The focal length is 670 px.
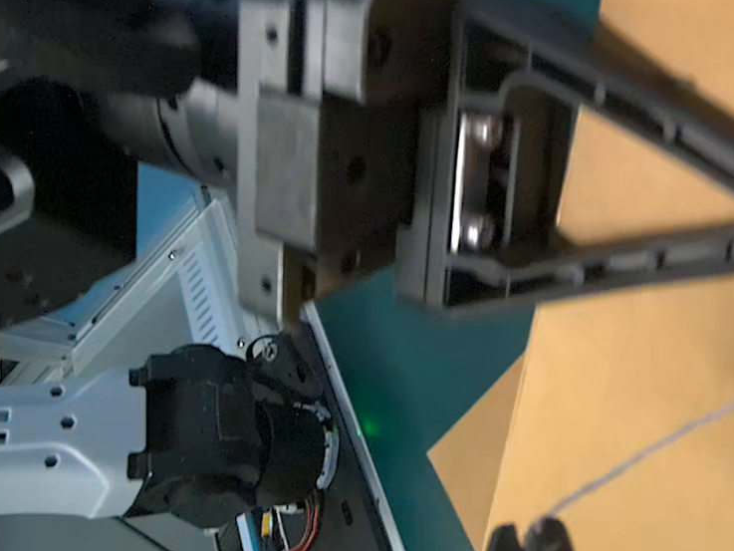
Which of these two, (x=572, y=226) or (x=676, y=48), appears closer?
(x=676, y=48)

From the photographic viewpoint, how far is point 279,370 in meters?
0.580

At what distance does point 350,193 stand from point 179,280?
625mm

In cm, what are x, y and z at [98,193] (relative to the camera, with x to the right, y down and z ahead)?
(-7.6, -2.4, 21.9)

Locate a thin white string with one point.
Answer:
[727, 410]

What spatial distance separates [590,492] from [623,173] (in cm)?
7.1

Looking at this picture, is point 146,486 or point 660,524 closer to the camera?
point 660,524

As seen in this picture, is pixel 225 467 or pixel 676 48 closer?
pixel 676 48

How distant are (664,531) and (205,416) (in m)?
0.323

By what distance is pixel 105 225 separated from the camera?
221mm

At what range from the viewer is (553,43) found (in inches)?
4.81

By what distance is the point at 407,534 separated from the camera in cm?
47.5

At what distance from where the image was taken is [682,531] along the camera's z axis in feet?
0.464

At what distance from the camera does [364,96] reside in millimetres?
120

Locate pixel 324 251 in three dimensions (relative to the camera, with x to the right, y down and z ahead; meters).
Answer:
(-0.007, -0.005, 0.134)

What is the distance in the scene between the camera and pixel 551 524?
0.097m

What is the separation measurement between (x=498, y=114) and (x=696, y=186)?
0.139 feet

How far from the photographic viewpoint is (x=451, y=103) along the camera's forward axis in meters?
0.132
